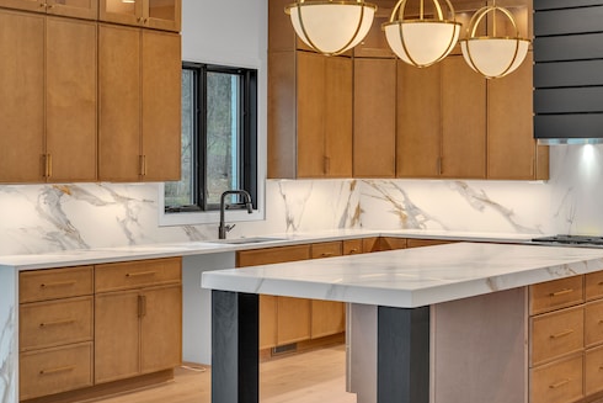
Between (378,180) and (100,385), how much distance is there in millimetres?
3389

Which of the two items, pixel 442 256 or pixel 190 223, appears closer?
pixel 442 256

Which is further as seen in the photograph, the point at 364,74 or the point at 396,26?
the point at 364,74

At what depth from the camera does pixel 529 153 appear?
7.48 meters

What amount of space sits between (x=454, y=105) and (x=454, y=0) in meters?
0.79

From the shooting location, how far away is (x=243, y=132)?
7.57 m

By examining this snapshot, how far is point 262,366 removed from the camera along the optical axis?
686 centimetres

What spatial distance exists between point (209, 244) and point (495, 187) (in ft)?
8.14

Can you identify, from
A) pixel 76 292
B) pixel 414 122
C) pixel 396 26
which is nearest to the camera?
pixel 396 26

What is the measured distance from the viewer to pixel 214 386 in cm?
463

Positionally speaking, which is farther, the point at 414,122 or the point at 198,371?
the point at 414,122

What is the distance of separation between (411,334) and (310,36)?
130 cm

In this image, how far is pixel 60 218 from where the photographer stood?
617 cm

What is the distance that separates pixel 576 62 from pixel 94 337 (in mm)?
3730

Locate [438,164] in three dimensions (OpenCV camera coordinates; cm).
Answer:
(105, -28, 790)

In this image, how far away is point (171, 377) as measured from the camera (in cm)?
640

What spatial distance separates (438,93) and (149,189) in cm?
244

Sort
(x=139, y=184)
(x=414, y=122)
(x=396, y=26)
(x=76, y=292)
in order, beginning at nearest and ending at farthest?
(x=396, y=26), (x=76, y=292), (x=139, y=184), (x=414, y=122)

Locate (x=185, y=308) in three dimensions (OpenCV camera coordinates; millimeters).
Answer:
(-786, 723, 7036)

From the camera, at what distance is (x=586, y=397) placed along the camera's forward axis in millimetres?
5603

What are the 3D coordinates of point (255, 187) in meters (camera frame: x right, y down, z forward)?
(-0.34, -0.10, 7.58)

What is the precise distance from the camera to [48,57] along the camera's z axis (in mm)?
5739

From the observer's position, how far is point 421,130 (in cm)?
797
